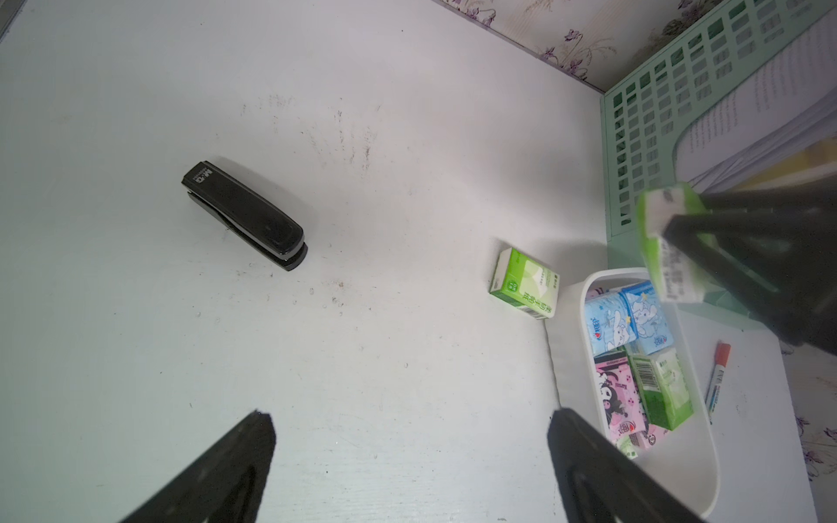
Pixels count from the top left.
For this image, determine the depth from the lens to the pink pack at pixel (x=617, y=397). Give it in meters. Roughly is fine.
Roughly 0.30 meters
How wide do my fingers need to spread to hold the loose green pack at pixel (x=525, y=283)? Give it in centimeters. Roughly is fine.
Roughly 8 centimeters
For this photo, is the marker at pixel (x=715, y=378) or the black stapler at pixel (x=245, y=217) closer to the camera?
The black stapler
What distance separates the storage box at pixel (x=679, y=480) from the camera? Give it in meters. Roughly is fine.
Roughly 0.34 meters
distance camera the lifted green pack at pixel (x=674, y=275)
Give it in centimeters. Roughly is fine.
Roughly 20 centimeters
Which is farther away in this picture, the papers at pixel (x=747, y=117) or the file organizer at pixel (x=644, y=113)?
The file organizer
